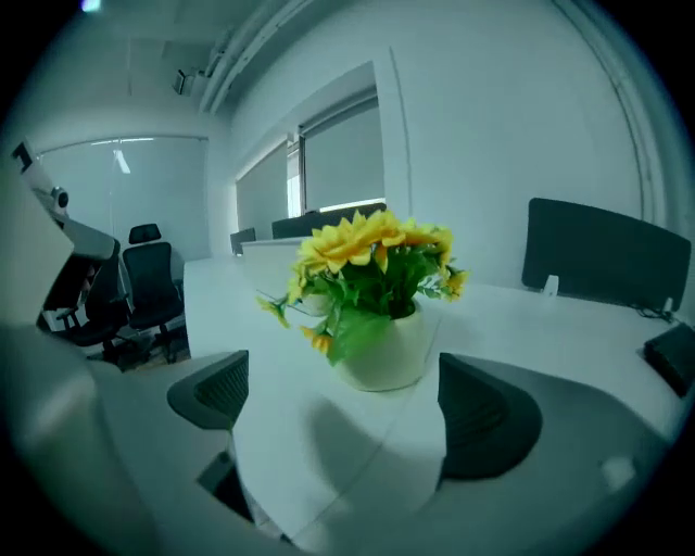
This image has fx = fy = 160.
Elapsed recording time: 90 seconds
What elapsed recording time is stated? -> 90 seconds
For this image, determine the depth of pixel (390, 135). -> roughly 0.511m
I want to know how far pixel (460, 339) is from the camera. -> roughly 0.202m
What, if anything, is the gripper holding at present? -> The gripper does not appear to be holding anything.
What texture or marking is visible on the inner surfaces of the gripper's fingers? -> The inner surfaces of the fingers are marked with a series of fine parallel ridges.
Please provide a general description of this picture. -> The picture is a wide-angle view of an office interior, with a potted arrangement of yellow flowers on a white desk between two dark gripper fingers, and with chairs, dark partitions and window blinds beyond.
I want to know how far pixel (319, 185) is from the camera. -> roughly 1.024m
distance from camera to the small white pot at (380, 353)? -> roughly 0.131m
